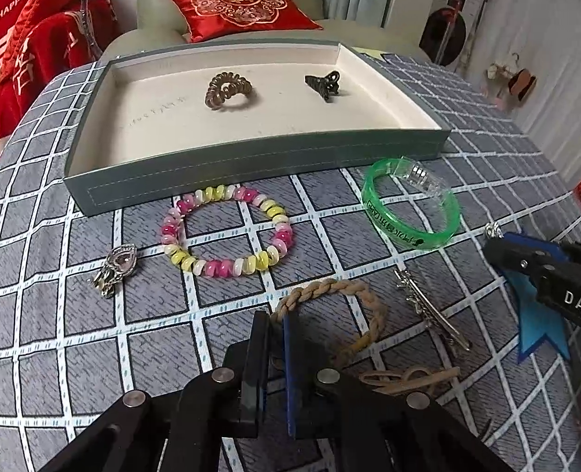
What distance is the point at <88, 110> from the camera at in centimetres? Just the number.
17.2
What depth does the camera see the point at <418, 396> at in centimetres? Just the number.
6.5
farther from camera: the point at <79, 116> than the point at <69, 197>? Reply YES or NO.
YES
